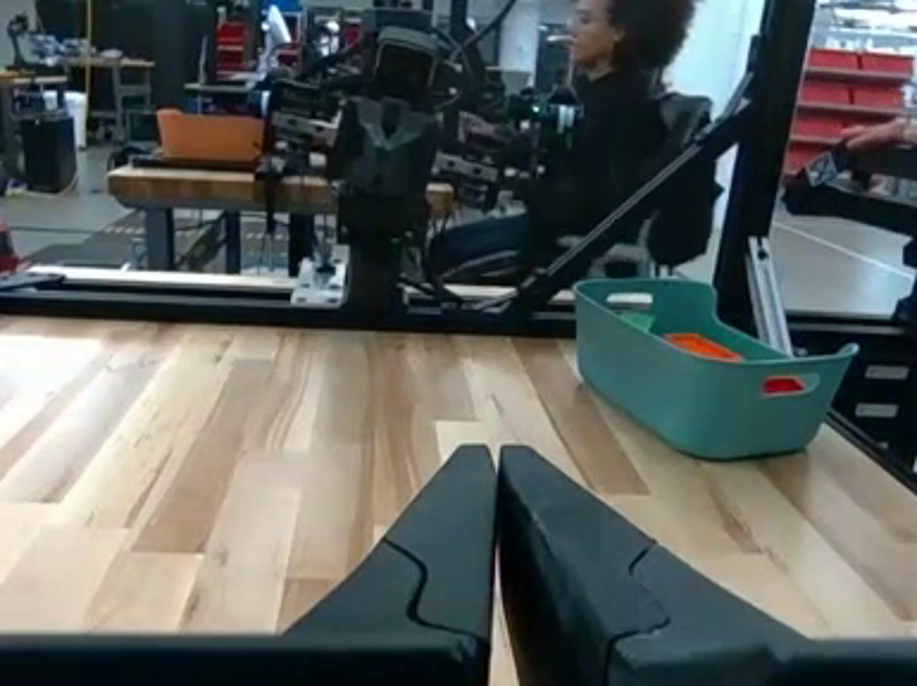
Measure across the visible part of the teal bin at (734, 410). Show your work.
Real span ~ 19.9 cm
Edge pixels: (577, 318), (821, 421)
Apparent span = sqrt((821 - 577)**2 + (421 - 318)**2) = 265 px
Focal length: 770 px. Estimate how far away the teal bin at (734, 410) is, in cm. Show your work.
Depth = focal length * real span / apparent span = 770 * 19.9 / 265 = 57.8 cm
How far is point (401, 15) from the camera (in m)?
0.610
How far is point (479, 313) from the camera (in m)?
0.773
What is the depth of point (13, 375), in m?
0.606
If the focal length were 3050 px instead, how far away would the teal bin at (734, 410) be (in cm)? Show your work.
Depth = focal length * real span / apparent span = 3050 * 19.9 / 265 = 229.0 cm
